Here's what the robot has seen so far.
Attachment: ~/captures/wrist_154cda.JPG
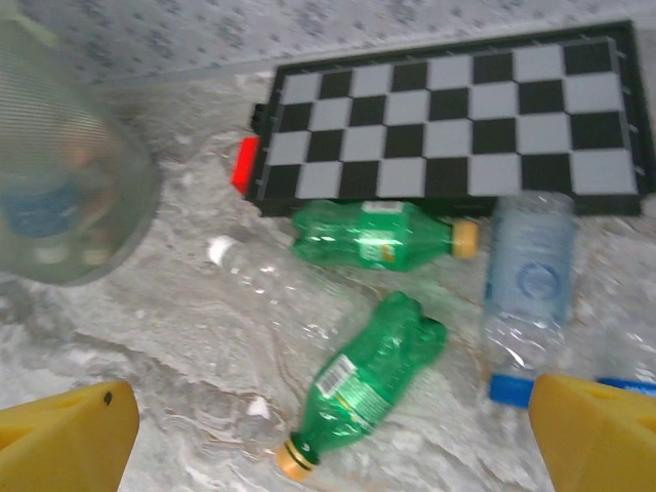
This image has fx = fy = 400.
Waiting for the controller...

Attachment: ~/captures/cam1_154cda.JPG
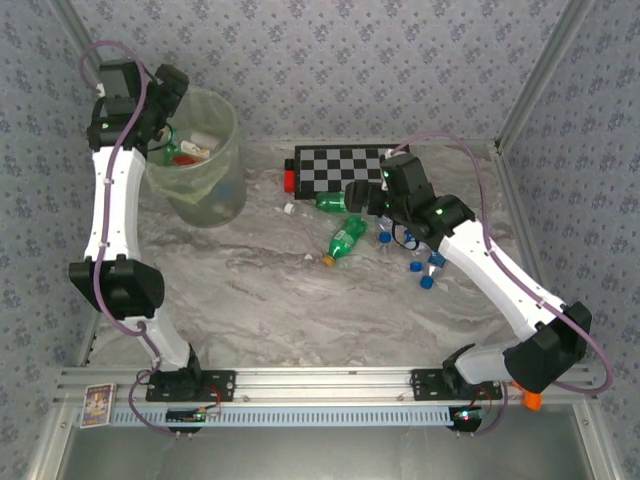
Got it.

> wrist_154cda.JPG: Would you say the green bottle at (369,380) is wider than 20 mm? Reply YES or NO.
YES.
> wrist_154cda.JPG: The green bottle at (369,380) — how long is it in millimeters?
158 mm.
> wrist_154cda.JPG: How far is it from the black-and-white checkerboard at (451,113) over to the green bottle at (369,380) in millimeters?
253 mm.
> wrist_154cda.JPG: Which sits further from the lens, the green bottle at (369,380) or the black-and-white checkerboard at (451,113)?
The black-and-white checkerboard.
